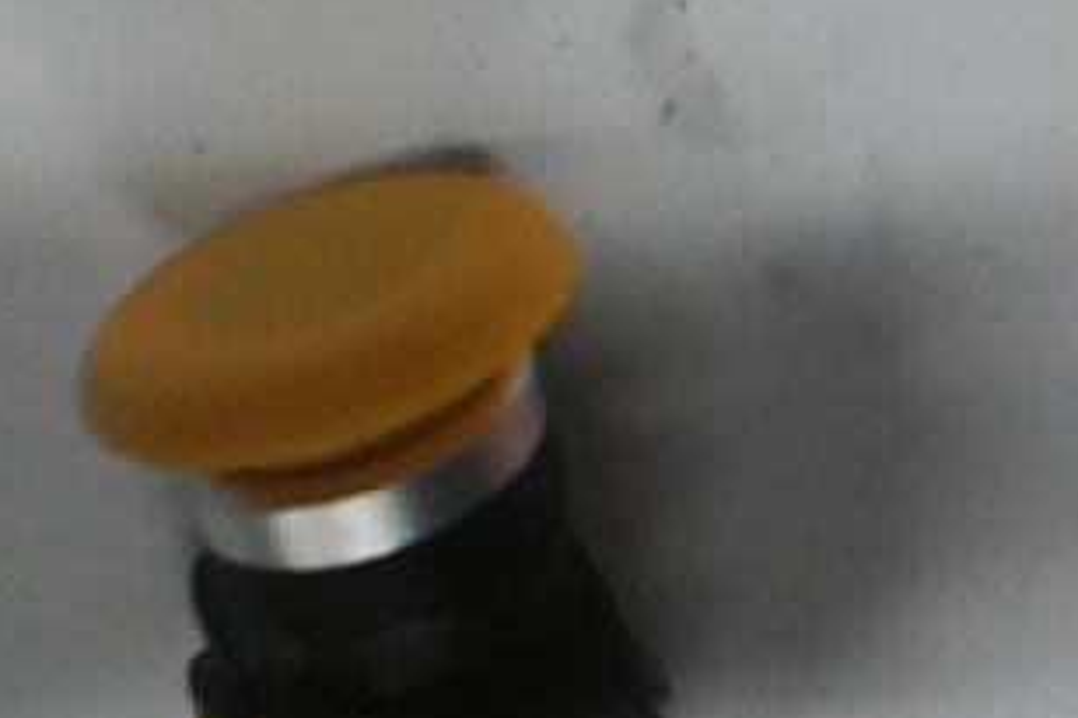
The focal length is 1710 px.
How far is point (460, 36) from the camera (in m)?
0.146
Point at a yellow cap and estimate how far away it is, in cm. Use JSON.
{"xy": [323, 341], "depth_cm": 12.8}
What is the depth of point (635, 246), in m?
0.155
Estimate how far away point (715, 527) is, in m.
0.164
